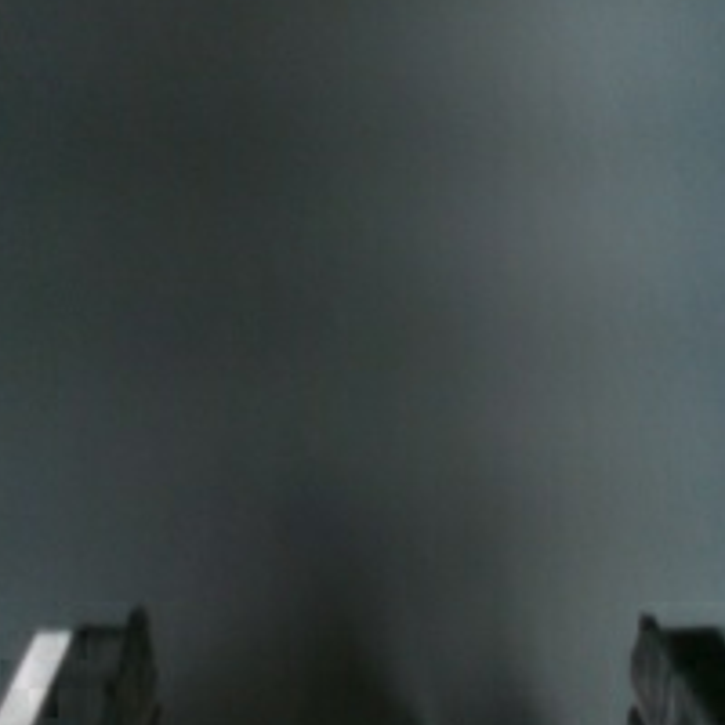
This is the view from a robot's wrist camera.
Operator: How far is pixel (48, 88) from pixel (382, 306)? Use inches. No need to be exact.
Robot: around 4 inches
Operator: please estimate depth for pixel (603, 230)
Use inches. No need to be exact.
Robot: around 6 inches
Operator: For this image, determine the depth of pixel (396, 502). Use inches. No need to be exact.
Robot: around 6 inches
Operator: What depth would a depth sensor at the camera report for pixel (386, 694)? Use inches. No need to be exact.
Robot: around 6 inches
Operator: Give an estimate of the distance between pixel (172, 661) and pixel (603, 230). Use inches. No need to be exact.
Robot: around 5 inches
Operator: How far off is pixel (48, 88) from whoever took this picture? Use inches. No need to be exact.
Robot: around 6 inches
